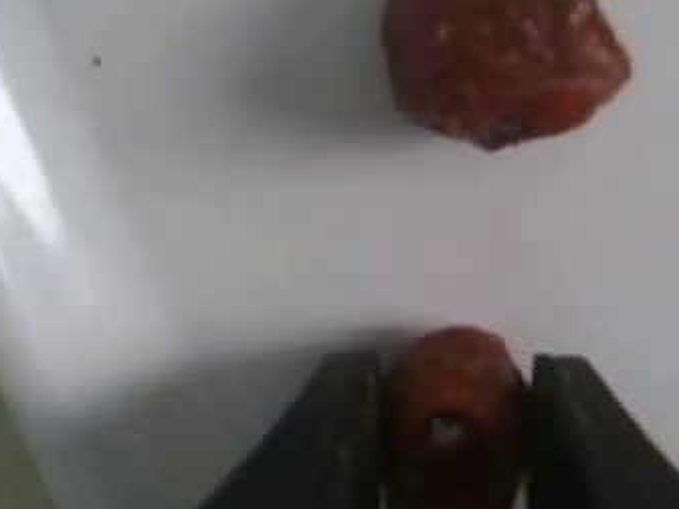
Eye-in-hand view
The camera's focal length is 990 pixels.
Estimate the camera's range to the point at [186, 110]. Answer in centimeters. 12 cm.
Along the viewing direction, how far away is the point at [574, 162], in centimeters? 12 cm.
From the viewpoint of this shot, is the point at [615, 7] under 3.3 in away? No.
